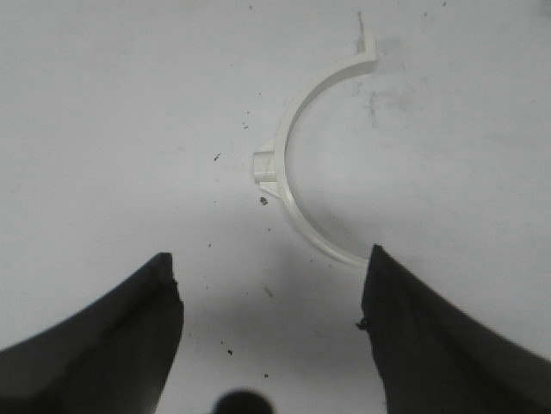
(1) Estimate the distance between the camera and the point at (139,43). In metres, please. Number only.
Solution: 0.259
(2) closest to cam between the point at (88,335) and the point at (188,152)?
Solution: point at (88,335)
(3) Estimate how far from the lens the point at (333,47) is. In metres, please. Number only.
Solution: 0.256
